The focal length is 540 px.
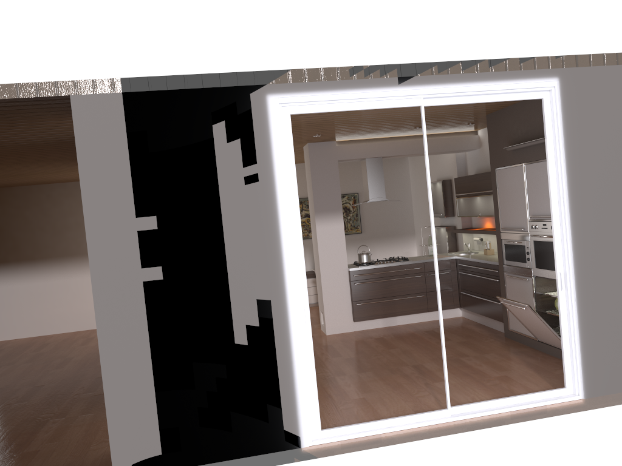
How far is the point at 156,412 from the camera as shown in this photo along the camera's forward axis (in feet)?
12.6

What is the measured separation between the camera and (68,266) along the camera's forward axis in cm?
973

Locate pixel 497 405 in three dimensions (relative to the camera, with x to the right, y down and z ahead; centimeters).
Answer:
(151, 139, 435)

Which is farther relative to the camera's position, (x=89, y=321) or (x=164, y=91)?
(x=89, y=321)

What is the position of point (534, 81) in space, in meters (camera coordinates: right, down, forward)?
(1.78, -1.21, 4.28)

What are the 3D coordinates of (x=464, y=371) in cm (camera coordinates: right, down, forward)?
(155, 139, 543)

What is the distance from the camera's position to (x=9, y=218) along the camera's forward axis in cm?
953

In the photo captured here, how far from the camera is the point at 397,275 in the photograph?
765cm

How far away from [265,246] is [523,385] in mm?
2749

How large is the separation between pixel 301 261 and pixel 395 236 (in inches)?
276

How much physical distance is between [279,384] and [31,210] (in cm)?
751

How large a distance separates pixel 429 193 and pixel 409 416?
1741 mm

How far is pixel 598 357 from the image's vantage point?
14.6 feet

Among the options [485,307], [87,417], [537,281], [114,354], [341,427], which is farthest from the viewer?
[485,307]

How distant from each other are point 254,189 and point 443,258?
4554 millimetres

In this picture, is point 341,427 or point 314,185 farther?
point 314,185

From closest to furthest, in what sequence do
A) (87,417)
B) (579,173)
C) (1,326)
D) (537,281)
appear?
(579,173), (87,417), (537,281), (1,326)

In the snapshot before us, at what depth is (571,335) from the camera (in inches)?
174

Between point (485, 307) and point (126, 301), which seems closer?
point (126, 301)

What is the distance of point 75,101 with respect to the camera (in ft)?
12.1

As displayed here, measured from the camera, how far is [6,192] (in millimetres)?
9518

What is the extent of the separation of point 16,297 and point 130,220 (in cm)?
715

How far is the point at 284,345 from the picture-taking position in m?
3.98
